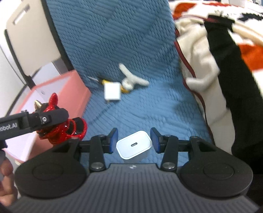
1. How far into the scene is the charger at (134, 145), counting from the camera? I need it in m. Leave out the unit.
0.126
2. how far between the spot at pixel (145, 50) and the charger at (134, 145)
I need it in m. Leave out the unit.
0.312
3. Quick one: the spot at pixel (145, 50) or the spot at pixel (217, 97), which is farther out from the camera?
spot at pixel (145, 50)
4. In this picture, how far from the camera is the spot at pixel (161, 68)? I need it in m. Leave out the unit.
0.387
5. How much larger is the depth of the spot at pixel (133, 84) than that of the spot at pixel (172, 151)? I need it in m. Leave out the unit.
0.325
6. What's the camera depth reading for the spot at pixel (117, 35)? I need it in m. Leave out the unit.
0.326
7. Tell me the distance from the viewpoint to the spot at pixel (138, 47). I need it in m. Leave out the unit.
0.351
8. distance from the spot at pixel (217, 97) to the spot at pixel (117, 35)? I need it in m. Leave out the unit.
0.312
